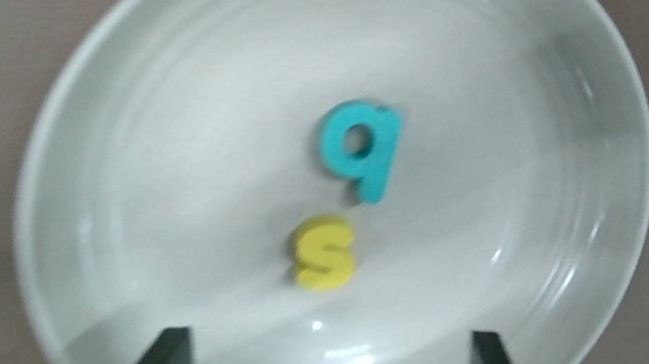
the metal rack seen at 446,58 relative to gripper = Metal rack not visible.
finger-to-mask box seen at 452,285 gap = Not in view.
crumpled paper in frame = No.
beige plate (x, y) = 158,78
